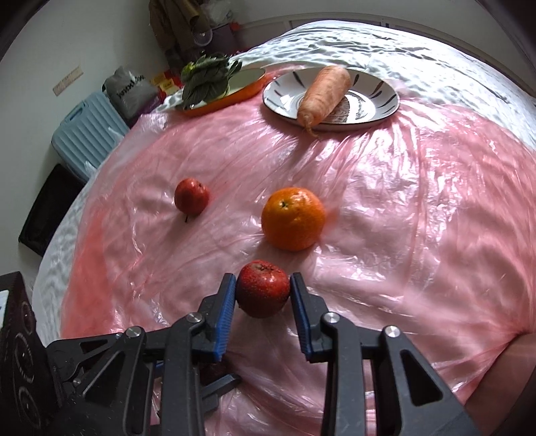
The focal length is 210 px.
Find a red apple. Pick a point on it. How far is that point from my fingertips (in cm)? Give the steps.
Where the fingertips would meet: at (264, 281), depth ≈ 12.9 cm
Red apple: at (263, 285), depth ≈ 10.7 cm
Forward = object depth − fingertip depth = 10.7 − 12.9 = -2.2 cm
Right of the fingertips ≈ -0.1 cm
Down from the fingertips ≈ -0.4 cm
Total distance = √(forward² + right² + down²) = √((-2.2)² + (-0.1)² + (-0.4)²) = 2.2 cm
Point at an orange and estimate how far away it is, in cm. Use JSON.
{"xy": [293, 218], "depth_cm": 12.8}
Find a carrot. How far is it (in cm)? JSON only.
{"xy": [332, 84], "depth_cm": 19.5}
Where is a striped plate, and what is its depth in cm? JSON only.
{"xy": [371, 100], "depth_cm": 22.6}
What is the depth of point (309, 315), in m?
0.080
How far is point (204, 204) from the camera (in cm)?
18.0
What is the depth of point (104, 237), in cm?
20.6
